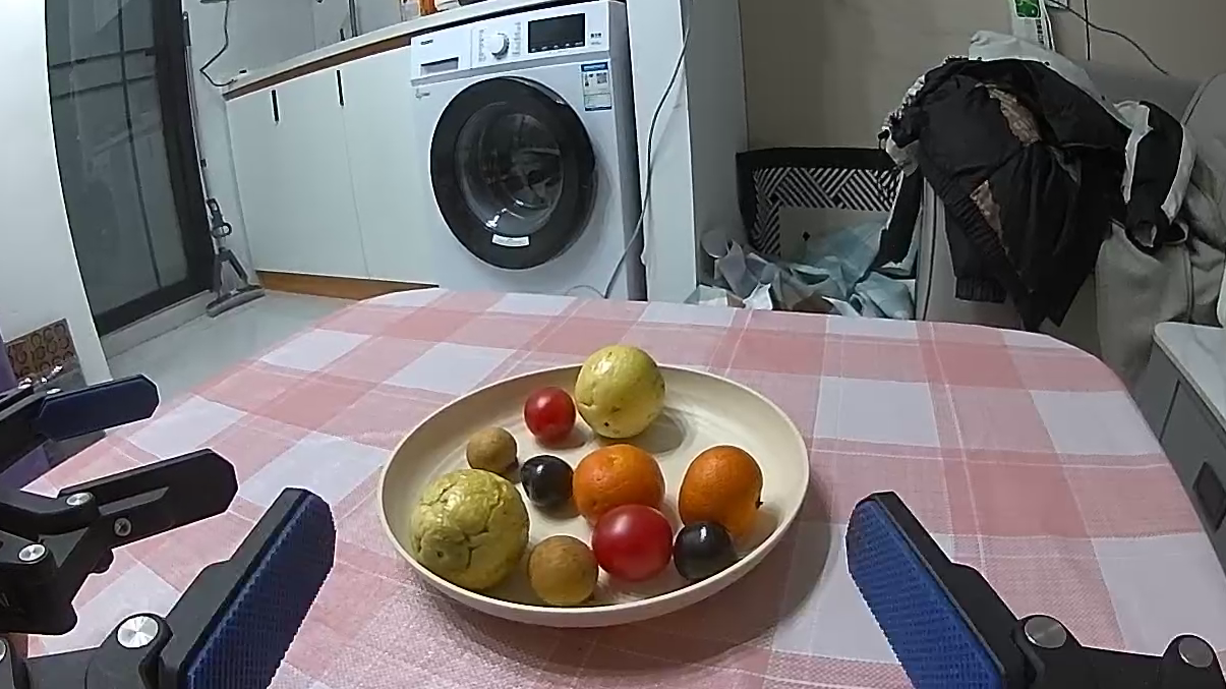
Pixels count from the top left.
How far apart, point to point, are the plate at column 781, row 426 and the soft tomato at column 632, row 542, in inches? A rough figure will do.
About 4 inches.

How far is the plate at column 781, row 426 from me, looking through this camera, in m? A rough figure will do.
About 0.29 metres.

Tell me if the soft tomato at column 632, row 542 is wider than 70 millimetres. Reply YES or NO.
NO.

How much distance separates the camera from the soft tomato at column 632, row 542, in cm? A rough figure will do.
About 22 centimetres.

